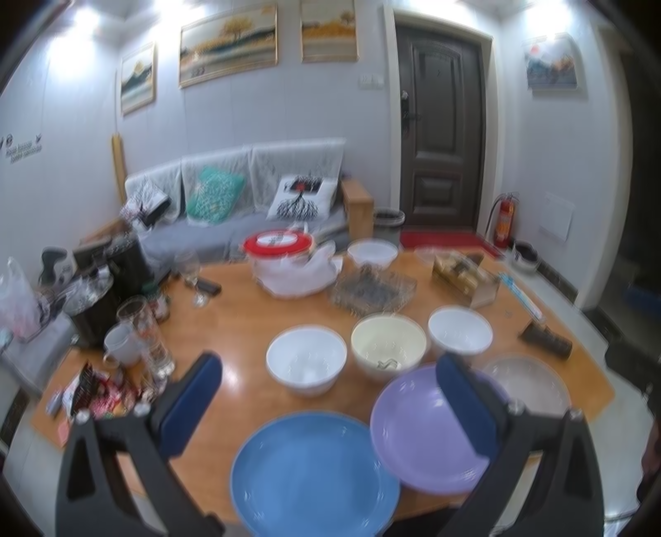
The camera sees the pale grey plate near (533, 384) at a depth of 312 millimeters.
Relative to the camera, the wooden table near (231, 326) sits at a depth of 512 millimeters.
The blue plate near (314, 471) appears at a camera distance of 252 millimeters.
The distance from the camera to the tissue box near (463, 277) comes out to 529 millimeters.
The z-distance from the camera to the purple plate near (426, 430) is 279 millimeters.
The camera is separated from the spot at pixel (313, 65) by 1326 millimeters.
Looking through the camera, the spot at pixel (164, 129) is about 1448 millimeters away.
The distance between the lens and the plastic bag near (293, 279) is 553 millimeters.
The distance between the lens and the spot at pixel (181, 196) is 1643 millimeters.
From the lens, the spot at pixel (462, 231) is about 2264 millimeters away.
